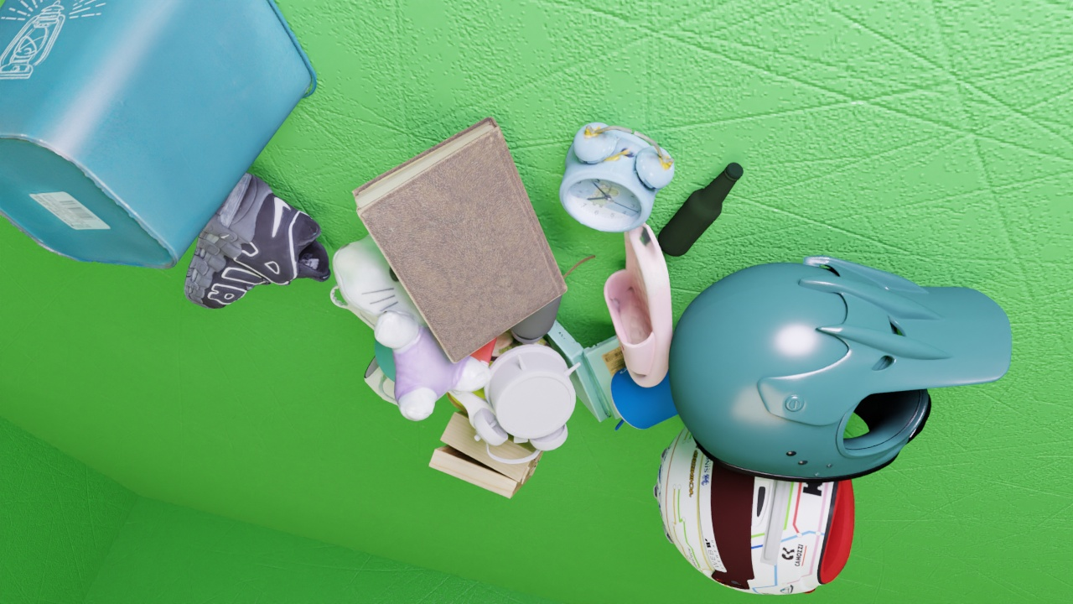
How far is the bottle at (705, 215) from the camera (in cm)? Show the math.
Edge pixels: (739, 164), (663, 252)
Physical size ≈ 10.3 cm
Size in the image = √((739 - 663)² + (252 - 164)²) = 116 px
Focal length ≈ 770 px
Distance = focal length × physical size / size in the image = 770 × 10.3 / 116 = 68.4 cm
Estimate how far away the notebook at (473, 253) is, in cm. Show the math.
Edge pixels: (420, 154), (513, 327)
Physical size ≈ 18.8 cm
Size in the image = √((513 - 420)² + (327 - 154)²) = 196 px
Distance = focal length × physical size / size in the image = 770 × 18.8 / 196 = 73.9 cm
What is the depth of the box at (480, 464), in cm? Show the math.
Edge pixels: (442, 433), (530, 477)
Physical size ≈ 14.7 cm
Size in the image = √((530 - 442)² + (477 - 433)²) = 98 px
Distance = focal length × physical size / size in the image = 770 × 14.7 / 98 = 115.5 cm
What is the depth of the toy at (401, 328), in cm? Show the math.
Edge pixels: (351, 242), (445, 393)
Physical size ≈ 19.1 cm
Size in the image = √((445 - 351)² + (393 - 242)²) = 178 px
Distance = focal length × physical size / size in the image = 770 × 19.1 / 178 = 82.6 cm
